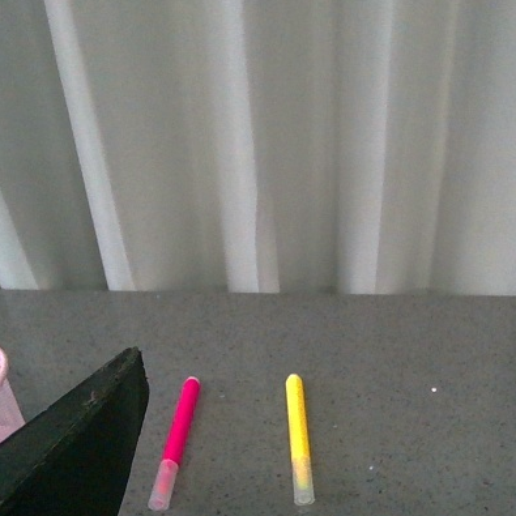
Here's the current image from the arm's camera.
1. How far forward, along the gripper's axis, is the pink pen from the tips of the jaws? No need to be exact. Say it as you would aloud.
twenty-one centimetres
2. Sideways and up-down adjustment to point the claw at the pink pen? No need to be exact. Say it as you would aloud.
left twelve centimetres; down twenty-nine centimetres
